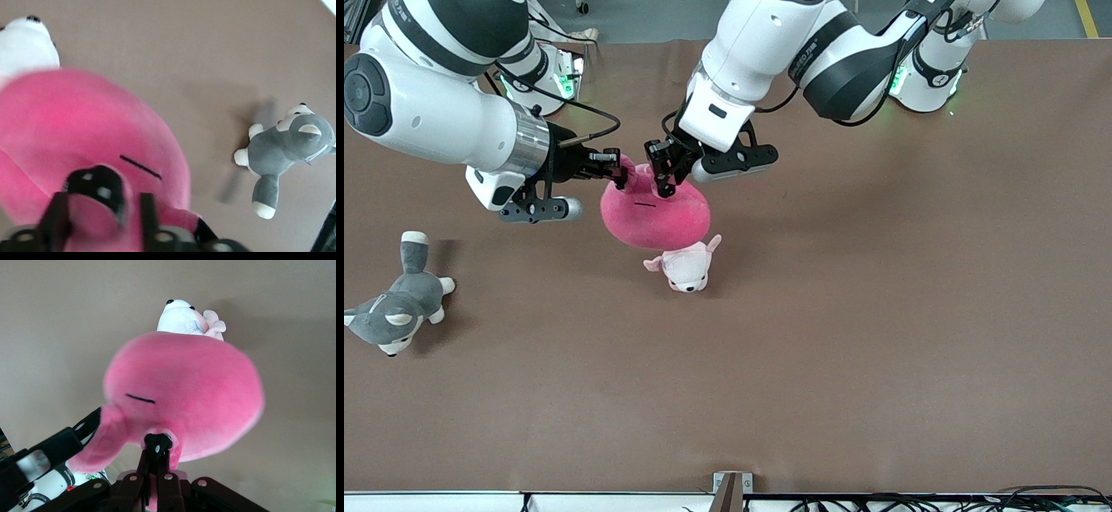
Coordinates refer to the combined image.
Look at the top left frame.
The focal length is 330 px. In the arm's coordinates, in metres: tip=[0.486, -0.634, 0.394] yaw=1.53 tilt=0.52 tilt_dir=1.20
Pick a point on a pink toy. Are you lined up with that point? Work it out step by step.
Pink toy: pixel (79, 130)
Going straight down, the gripper lands at: (103, 224)
Offset right in the picture ≈ 0.001 m
Offset up in the picture ≈ 0.041 m
Picture right, in the arm's axes = (cos(yaw), sin(yaw)) = (cos(1.53), sin(1.53)) = (0.041, 0.999)
Picture up, in the arm's axes = (-sin(yaw), cos(yaw)) = (-0.999, 0.041)
Move = offset right · picture right + offset up · picture up = 0.001 · (0.041, 0.999) + 0.041 · (-0.999, 0.041) = (-0.041, 0.003) m
Goal = tip + move = (0.486, -0.634) + (-0.041, 0.003) = (0.445, -0.631) m
Length of the move = √((-0.041)² + 0.003²) = 0.041 m
Lined up (within 0.02 m)? 0.041 ≥ 0.02, so no
